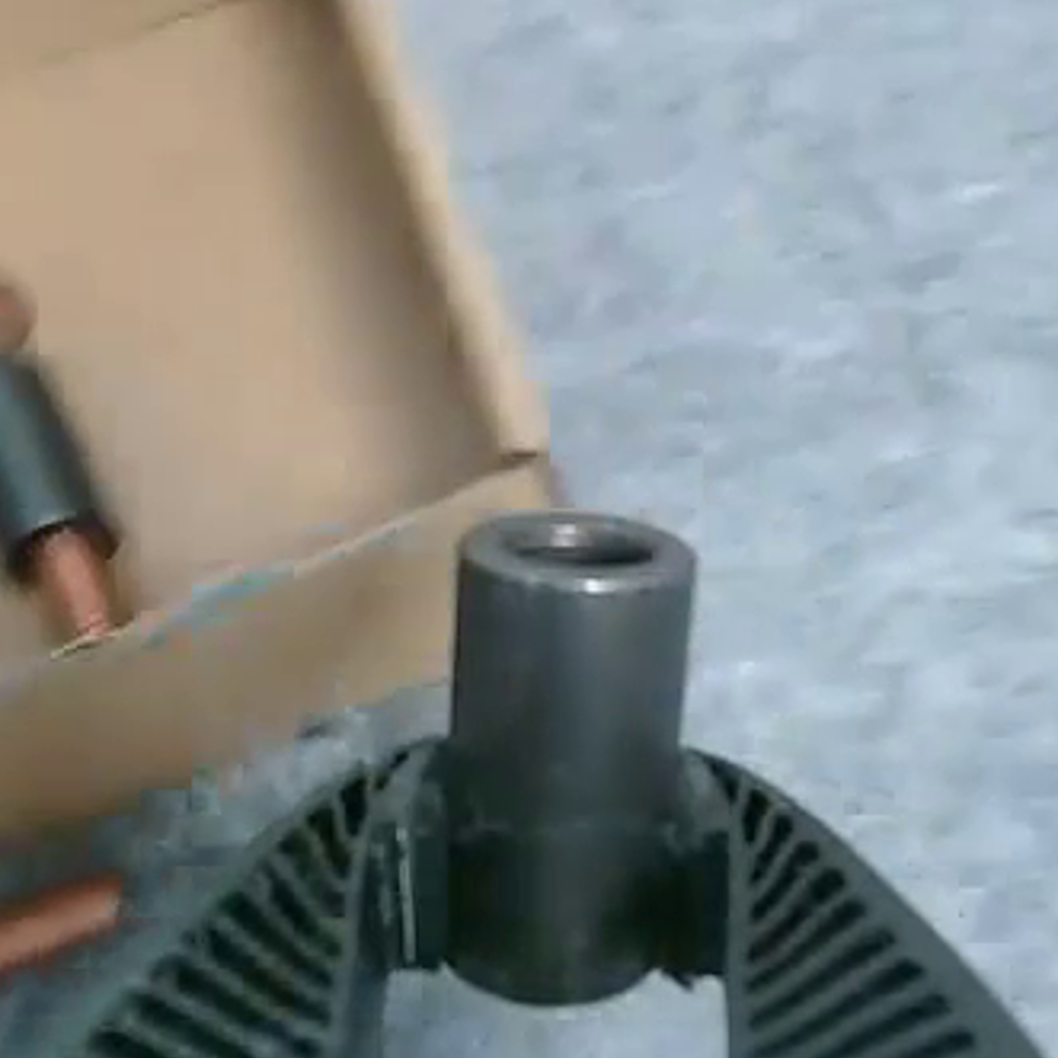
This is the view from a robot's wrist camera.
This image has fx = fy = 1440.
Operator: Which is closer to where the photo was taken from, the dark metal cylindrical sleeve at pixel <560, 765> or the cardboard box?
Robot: The dark metal cylindrical sleeve
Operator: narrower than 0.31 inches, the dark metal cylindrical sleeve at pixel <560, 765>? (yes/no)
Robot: No
